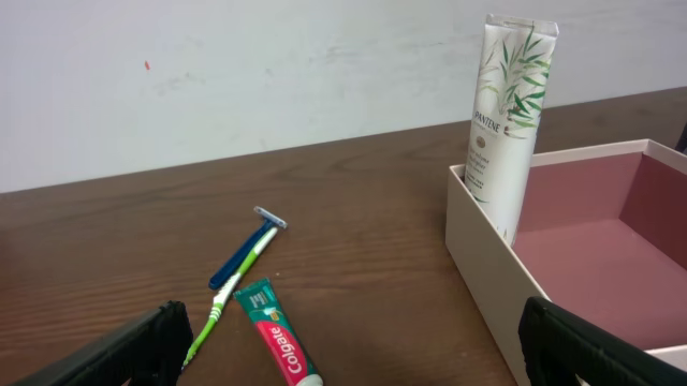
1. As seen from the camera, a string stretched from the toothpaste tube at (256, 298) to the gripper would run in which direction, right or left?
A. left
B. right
B. right
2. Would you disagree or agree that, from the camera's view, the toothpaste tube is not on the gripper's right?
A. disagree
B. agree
B. agree
